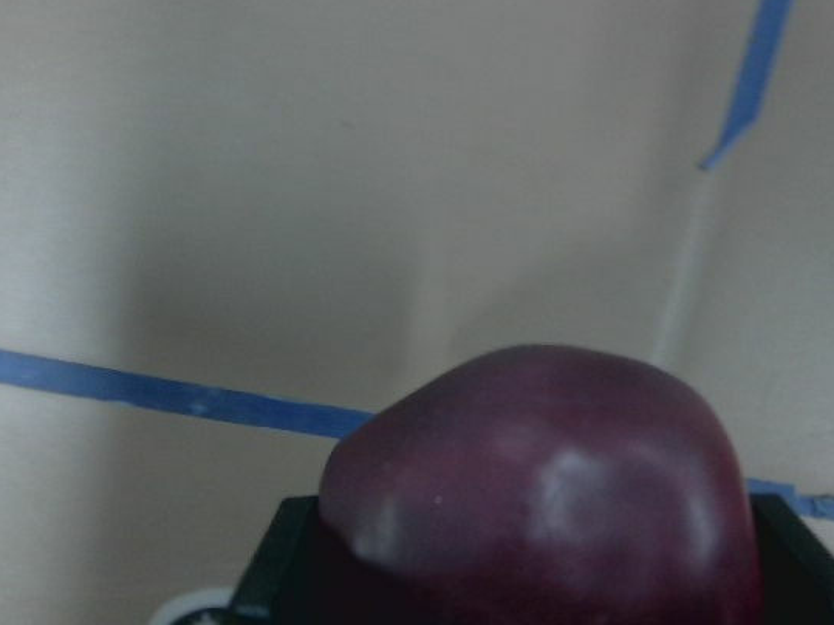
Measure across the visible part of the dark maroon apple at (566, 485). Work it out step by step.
Physical size ≈ 8.8 cm
Edge pixels: (321, 485), (743, 485)
Apparent size = 743 − 321 = 422 px
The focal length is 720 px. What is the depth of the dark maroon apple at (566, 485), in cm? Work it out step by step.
Distance = focal length × physical size ÷ apparent size = 720 × 8.8 ÷ 422 = 15.0 cm
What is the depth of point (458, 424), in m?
0.146
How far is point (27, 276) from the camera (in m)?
0.203
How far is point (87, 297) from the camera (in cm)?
20.6
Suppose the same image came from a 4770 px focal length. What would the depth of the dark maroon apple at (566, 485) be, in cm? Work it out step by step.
Distance = focal length × physical size ÷ apparent size = 4770 × 8.8 ÷ 422 = 99.5 cm
